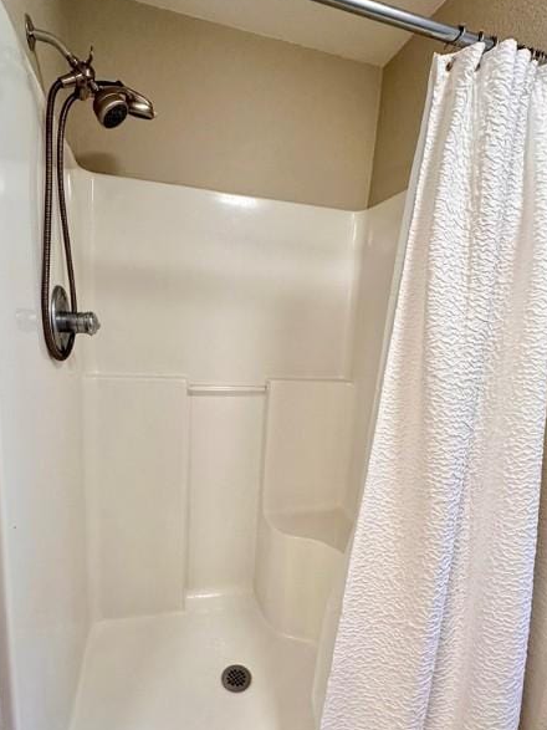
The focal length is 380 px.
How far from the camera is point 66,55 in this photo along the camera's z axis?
86cm

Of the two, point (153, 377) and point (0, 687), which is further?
point (153, 377)

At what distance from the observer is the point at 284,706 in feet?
3.52

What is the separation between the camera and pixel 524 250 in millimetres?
745

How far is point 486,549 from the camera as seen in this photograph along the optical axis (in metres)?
0.75

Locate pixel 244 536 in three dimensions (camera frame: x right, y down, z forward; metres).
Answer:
(-0.13, 0.72, 1.54)

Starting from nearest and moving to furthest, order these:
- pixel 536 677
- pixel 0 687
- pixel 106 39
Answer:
pixel 0 687 → pixel 536 677 → pixel 106 39

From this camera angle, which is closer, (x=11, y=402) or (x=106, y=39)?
(x=11, y=402)

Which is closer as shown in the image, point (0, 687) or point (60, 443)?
point (0, 687)

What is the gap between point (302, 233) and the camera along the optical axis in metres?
1.54

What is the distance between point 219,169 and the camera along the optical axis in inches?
57.4

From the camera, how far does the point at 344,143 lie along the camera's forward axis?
5.20ft

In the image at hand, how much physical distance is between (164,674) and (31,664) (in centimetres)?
63

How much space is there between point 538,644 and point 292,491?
907 mm

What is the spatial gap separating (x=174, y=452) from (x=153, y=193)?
0.92 m

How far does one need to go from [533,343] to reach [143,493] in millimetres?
1265

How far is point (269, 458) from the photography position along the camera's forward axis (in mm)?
1518

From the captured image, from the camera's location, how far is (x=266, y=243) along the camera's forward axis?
1.50 m

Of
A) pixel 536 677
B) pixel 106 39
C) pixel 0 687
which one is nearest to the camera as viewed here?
pixel 0 687

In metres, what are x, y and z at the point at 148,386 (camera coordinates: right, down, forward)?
(-0.45, 0.08, 1.36)

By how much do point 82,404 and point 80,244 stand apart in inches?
20.9

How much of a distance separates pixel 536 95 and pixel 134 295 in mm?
1161

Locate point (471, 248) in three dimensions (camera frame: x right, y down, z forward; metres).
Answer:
(0.35, -0.20, 0.72)
